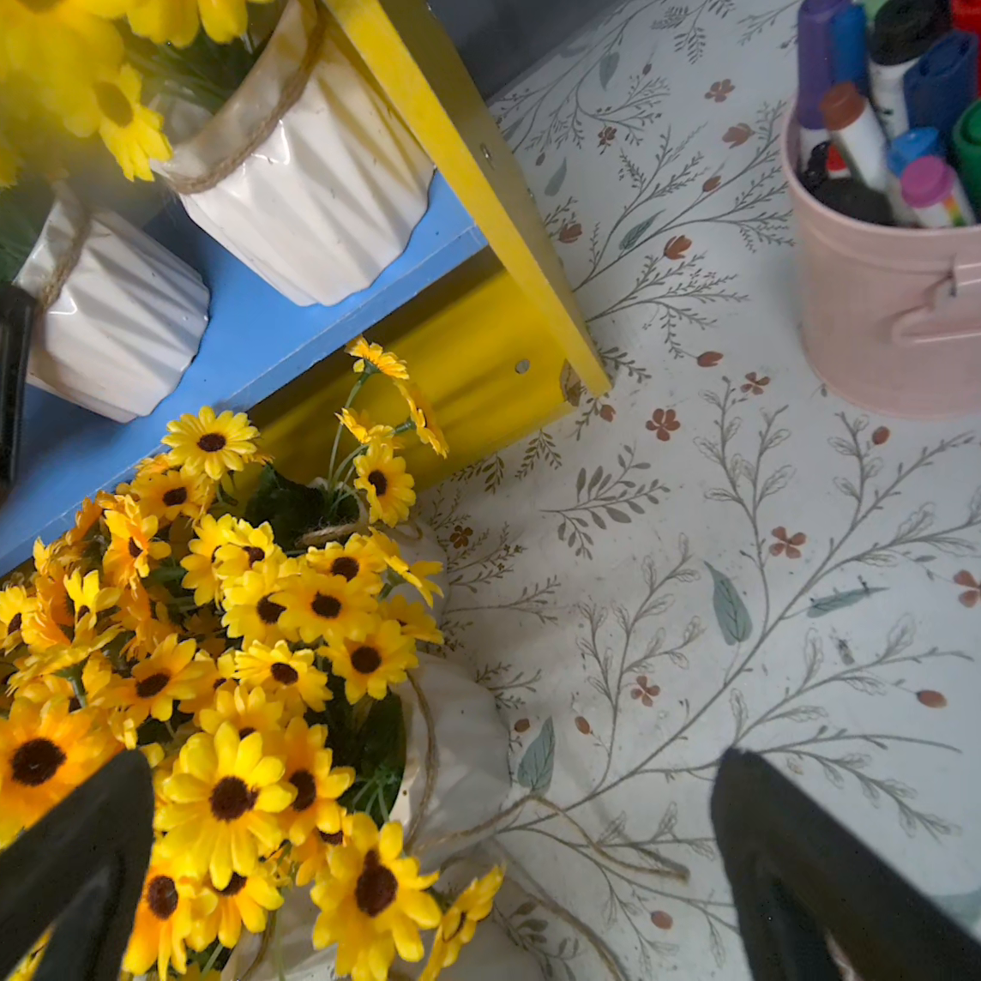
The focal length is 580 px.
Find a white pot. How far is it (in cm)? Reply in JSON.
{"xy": [121, 321], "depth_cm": 28.0}
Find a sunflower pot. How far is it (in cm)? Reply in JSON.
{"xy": [298, 175], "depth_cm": 20.4}
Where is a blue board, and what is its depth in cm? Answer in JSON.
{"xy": [270, 335], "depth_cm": 27.4}
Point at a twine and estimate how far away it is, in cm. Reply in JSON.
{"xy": [230, 164], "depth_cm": 19.7}
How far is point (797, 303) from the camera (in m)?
0.290
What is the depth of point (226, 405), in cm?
27.8
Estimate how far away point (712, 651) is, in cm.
25.5
